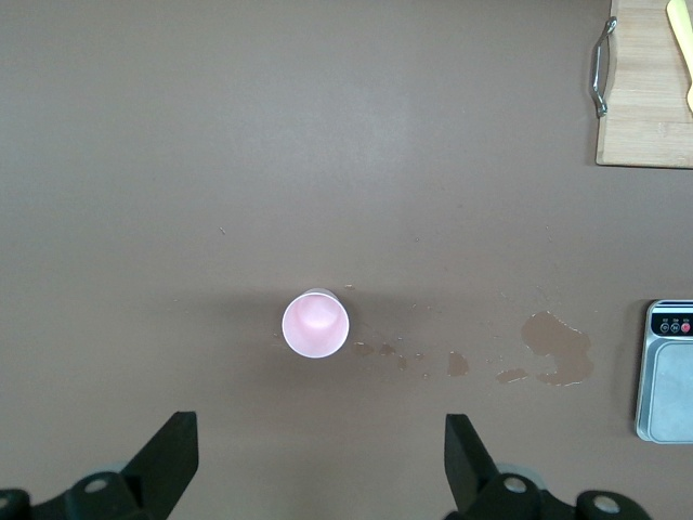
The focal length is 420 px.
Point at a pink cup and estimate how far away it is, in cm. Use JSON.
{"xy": [316, 320], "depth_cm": 55.6}
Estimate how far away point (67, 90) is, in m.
0.509
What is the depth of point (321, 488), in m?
0.597
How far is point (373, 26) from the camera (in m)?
0.512
